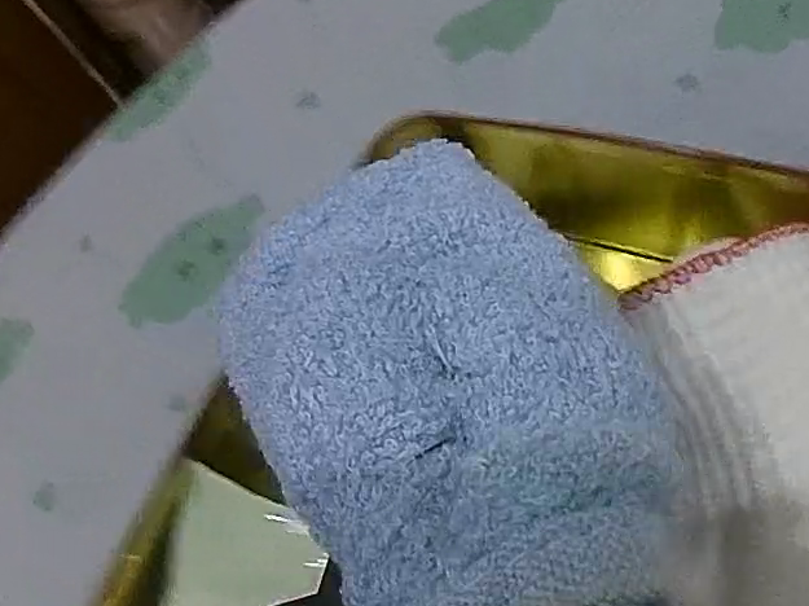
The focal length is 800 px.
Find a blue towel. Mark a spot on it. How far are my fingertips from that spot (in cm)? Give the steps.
Where the fingertips would meet: pixel (479, 555), depth ≈ 12.9 cm
Blue towel: pixel (458, 411), depth ≈ 10.1 cm
Ahead = object depth - fingertip depth = 10.1 - 12.9 = -2.8 cm
Right of the fingertips ≈ -0.3 cm
Down from the fingertips ≈ -2.7 cm
Total distance = √(ahead² + right² + down²) = √((-2.8)² + (-0.3)² + (-2.7)²) = 3.9 cm
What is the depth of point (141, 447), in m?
0.24
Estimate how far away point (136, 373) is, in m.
0.26
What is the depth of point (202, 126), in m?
0.33
